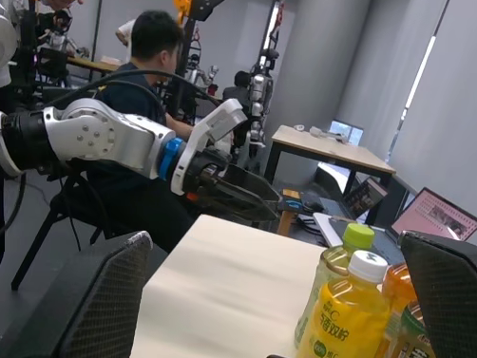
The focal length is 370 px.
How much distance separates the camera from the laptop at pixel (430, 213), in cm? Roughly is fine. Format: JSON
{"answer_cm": 124}
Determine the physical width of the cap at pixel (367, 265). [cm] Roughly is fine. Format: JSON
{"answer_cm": 3}
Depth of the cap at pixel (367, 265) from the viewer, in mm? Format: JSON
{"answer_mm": 311}
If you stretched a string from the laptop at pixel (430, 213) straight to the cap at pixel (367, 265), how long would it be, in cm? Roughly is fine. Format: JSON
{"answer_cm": 105}
